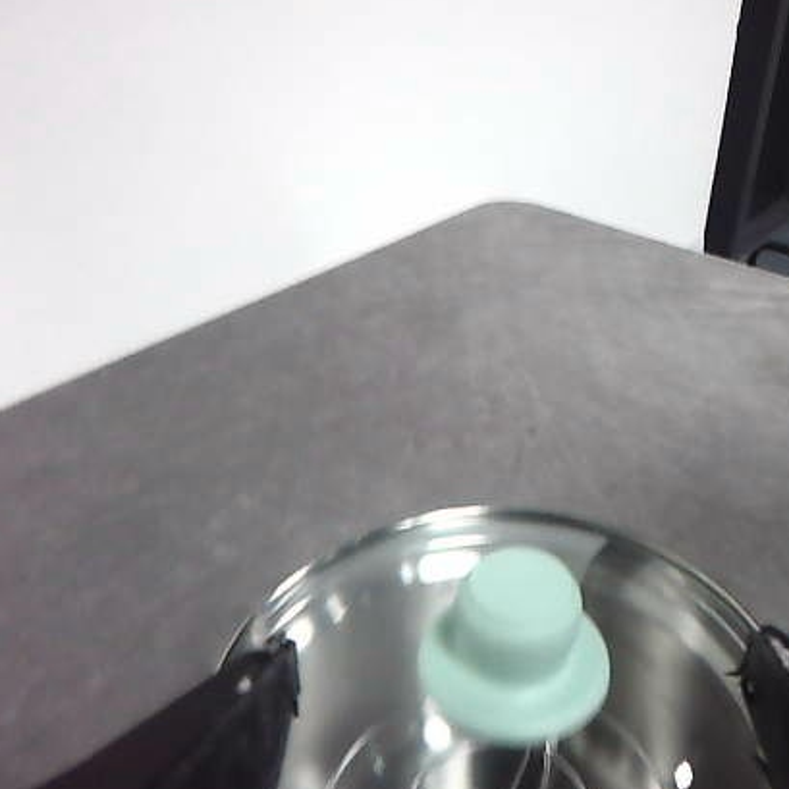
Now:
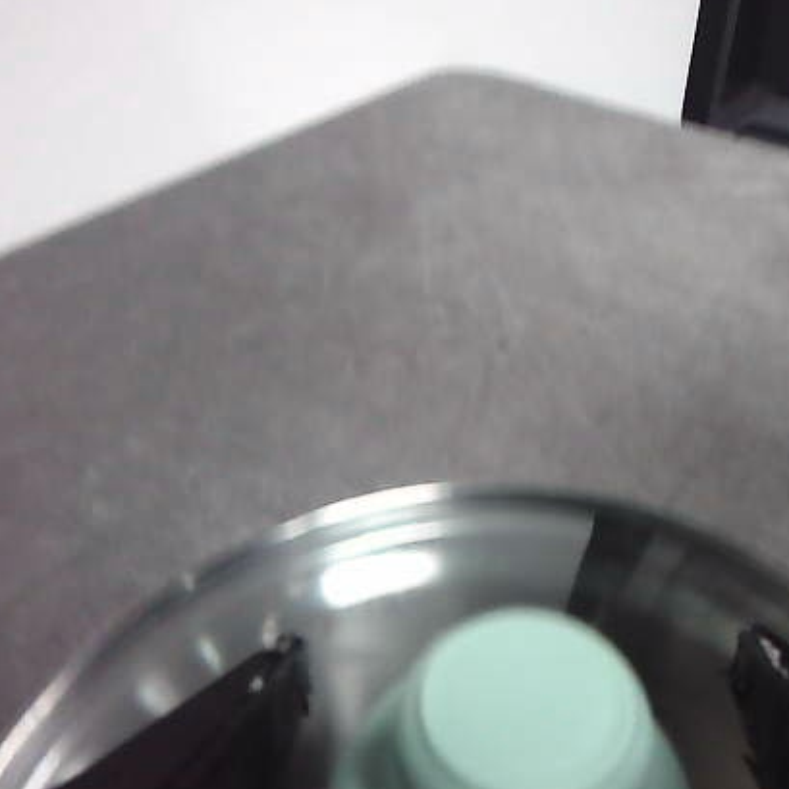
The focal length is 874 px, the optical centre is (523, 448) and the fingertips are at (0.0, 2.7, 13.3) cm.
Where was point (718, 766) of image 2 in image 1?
[654, 707]
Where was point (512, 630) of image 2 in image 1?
[520, 559]
